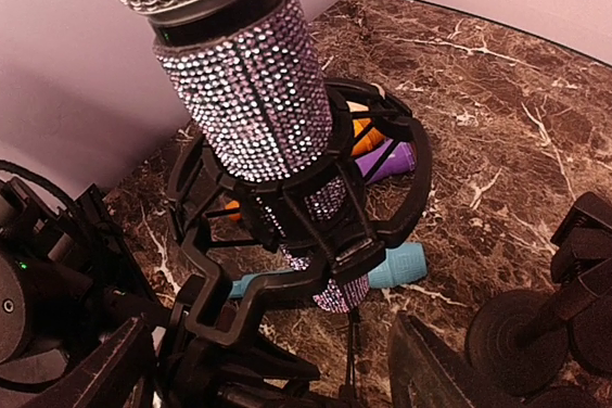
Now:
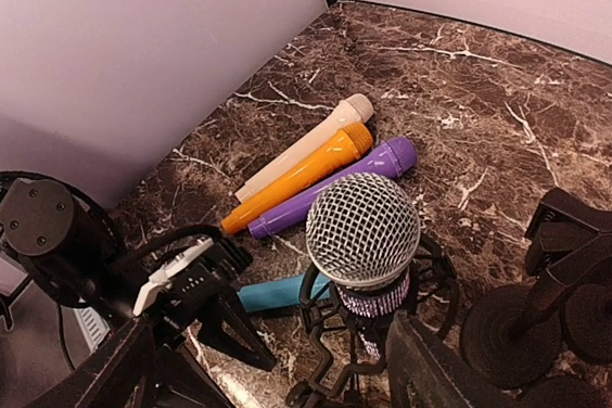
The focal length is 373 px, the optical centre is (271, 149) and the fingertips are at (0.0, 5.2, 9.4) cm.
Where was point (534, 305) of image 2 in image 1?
[557, 313]
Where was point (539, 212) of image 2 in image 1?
[570, 216]
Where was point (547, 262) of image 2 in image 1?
[577, 269]
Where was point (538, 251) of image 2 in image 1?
[569, 257]
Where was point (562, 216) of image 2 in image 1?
[594, 222]
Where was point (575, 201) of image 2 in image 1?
[608, 207]
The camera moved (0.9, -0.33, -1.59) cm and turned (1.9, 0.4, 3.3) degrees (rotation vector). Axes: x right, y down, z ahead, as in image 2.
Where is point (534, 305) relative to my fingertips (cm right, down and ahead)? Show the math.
Match in image 1: (557, 313)
Lens distortion: too large to triangulate
Estimated depth ≈ 14.8 cm
Right of the camera ≈ 13.7 cm
Down from the camera ≈ 8.1 cm
From the fingertips = (right, down, depth) - fingertips = (13.7, 8.1, 14.8) - (0.0, 5.2, 9.4) = (13.7, 2.9, 5.4) cm
Would the fingertips close on that exact spot? no
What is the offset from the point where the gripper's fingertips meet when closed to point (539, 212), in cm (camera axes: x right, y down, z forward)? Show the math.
Match in image 1: (570, 216)
Lens distortion: too large to triangulate
Estimated depth ≈ 15.3 cm
Right of the camera ≈ 13.6 cm
Down from the camera ≈ 3.2 cm
From the fingertips = (right, down, depth) - fingertips = (13.6, 3.2, 15.3) - (0.0, 5.2, 9.4) = (13.6, -2.0, 5.9) cm
Would the fingertips close on that exact spot? no
